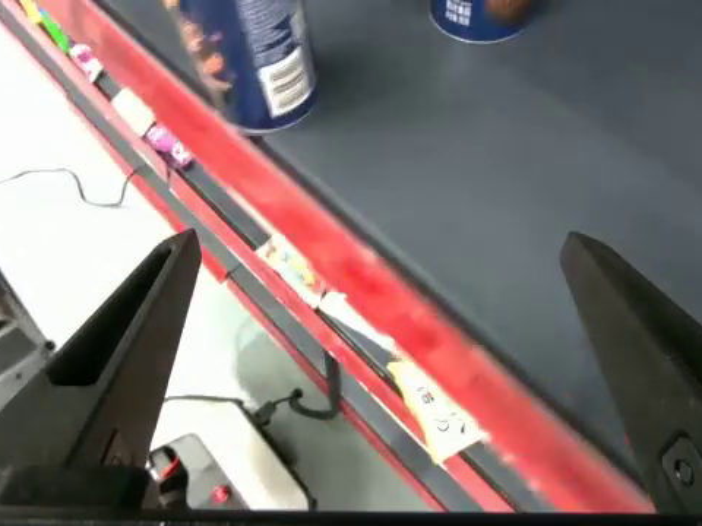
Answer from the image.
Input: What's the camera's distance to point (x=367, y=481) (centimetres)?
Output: 102.5
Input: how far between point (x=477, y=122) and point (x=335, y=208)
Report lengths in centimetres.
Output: 9.4
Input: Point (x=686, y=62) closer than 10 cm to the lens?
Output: No
